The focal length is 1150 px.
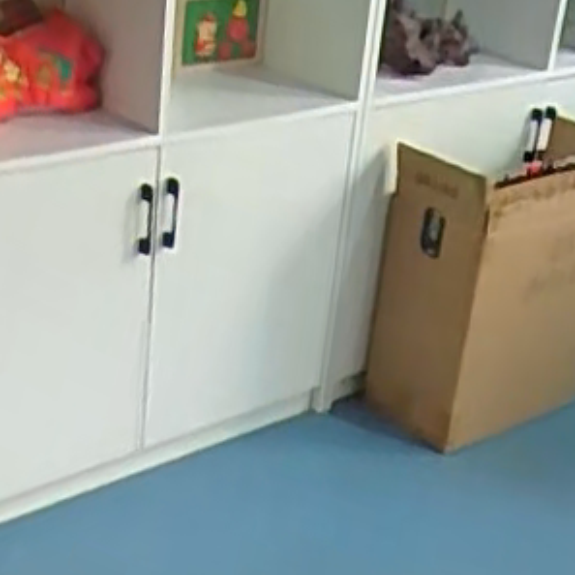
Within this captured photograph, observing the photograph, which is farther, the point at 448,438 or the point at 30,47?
the point at 448,438

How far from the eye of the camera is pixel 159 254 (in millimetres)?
1770

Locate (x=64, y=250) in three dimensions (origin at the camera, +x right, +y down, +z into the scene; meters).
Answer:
(-0.329, -0.054, 1.680)

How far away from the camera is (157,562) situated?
1922 millimetres

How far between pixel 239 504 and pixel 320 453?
19.9 cm

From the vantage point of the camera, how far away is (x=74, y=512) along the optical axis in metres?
1.981

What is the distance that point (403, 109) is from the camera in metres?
2.022

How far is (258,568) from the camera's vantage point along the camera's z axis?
1.964 m

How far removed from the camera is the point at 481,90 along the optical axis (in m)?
2.108

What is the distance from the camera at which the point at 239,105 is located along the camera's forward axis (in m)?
1.996

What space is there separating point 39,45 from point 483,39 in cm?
88.4

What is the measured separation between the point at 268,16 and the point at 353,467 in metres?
0.842

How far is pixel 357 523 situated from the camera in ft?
6.817

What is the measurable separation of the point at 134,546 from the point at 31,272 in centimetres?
55.4

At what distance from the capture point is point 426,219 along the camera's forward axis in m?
1.996

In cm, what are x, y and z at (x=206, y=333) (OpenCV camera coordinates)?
(-13.2, 7.6, 186.8)

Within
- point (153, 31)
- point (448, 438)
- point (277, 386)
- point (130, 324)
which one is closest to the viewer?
point (153, 31)

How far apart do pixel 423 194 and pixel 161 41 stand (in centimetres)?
58.2

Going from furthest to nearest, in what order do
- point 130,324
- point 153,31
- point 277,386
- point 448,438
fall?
point 448,438 → point 277,386 → point 130,324 → point 153,31

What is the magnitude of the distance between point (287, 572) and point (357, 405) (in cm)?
40.9

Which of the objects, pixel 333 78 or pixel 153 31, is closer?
pixel 153 31

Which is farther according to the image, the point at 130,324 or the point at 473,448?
the point at 473,448

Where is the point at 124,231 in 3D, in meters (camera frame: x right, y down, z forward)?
(-0.245, -0.084, 1.721)
